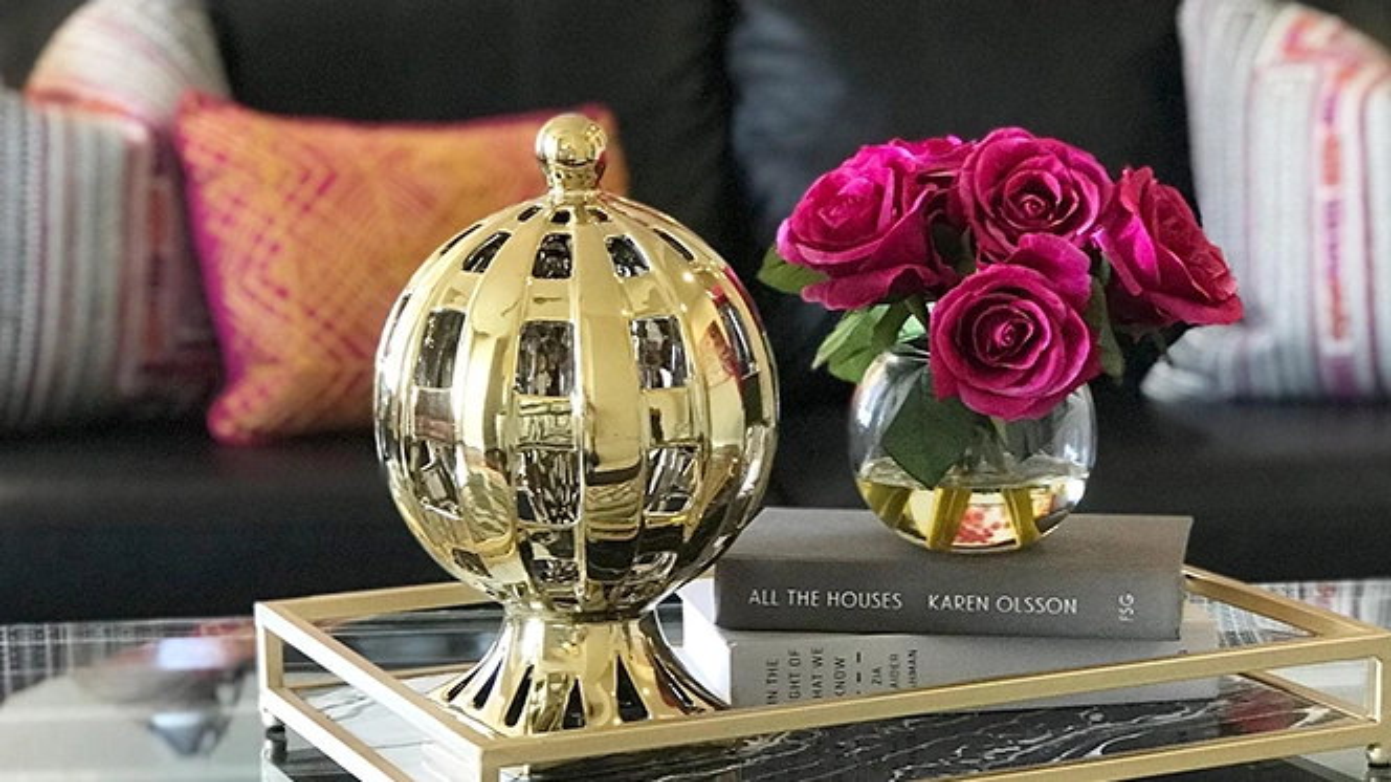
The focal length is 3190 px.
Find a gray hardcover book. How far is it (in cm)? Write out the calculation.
Pixel: (914, 659)
Opposite edges: (679, 650), (1216, 680)
Size in pixels = √((1216 - 679)² + (680 - 650)²) = 538 px
Real size ≈ 24.0 cm
Depth = focal length · real size / size in pixels = 3190 · 24.0 / 538 = 142.3 cm
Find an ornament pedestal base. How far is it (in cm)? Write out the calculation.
Pixel: (575, 678)
Opposite edges: (430, 694), (715, 697)
Size in pixels = √((715 - 430)² + (697 - 694)²) = 285 px
Real size ≈ 12.4 cm
Depth = focal length · real size / size in pixels = 3190 · 12.4 / 285 = 138.8 cm
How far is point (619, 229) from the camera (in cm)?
137.6
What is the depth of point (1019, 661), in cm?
143.2
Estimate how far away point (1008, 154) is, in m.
1.424
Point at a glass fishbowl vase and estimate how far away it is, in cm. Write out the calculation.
Pixel: (983, 472)
Opposite edges: (851, 439), (1082, 491)
Size in pixels = √((1082 - 851)² + (491 - 439)²) = 237 px
Real size ≈ 10.8 cm
Depth = focal length · real size / size in pixels = 3190 · 10.8 / 237 = 145.4 cm
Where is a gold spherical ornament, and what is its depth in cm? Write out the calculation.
Pixel: (577, 439)
Opposite edges: (572, 728), (577, 116)
Size in pixels = √((577 - 572)² + (728 - 116)²) = 612 px
Real size ≈ 26.0 cm
Depth = focal length · real size / size in pixels = 3190 · 26.0 / 612 = 135.5 cm
